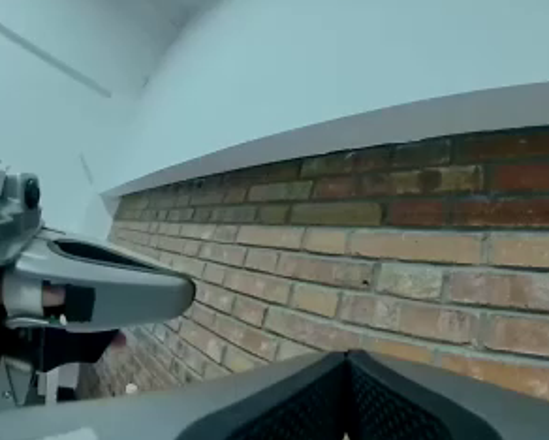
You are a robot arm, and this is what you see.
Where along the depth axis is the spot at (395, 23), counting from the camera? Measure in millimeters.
417
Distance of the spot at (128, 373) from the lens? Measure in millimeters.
1061
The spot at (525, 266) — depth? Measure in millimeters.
279
